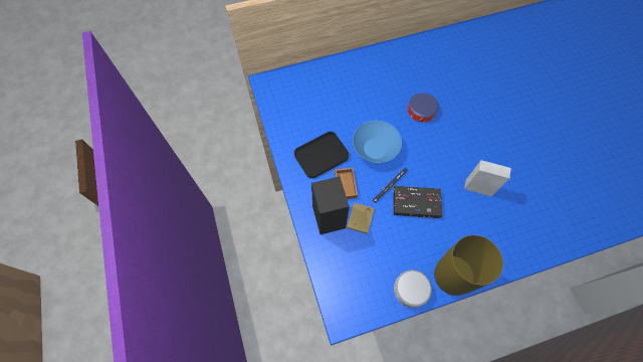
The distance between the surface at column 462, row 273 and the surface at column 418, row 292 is 13.3 cm.
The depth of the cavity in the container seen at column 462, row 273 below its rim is 16.2 cm.
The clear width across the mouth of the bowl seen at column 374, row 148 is 13.2 cm.
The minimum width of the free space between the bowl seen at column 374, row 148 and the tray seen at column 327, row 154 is 2.5 cm.
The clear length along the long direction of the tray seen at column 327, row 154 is 13.0 cm.
